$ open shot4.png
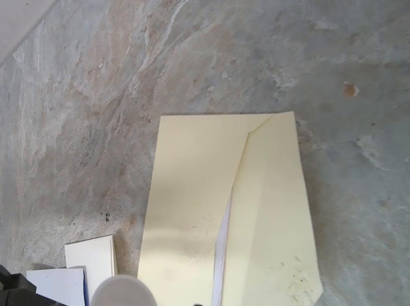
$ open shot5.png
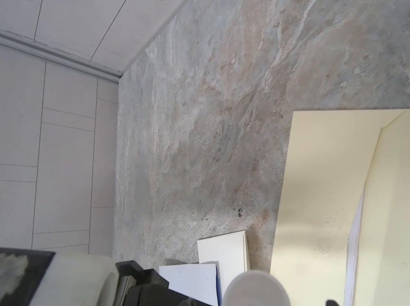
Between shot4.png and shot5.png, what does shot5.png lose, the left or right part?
right
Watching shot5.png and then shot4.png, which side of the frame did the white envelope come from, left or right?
right
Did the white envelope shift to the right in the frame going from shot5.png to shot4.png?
no
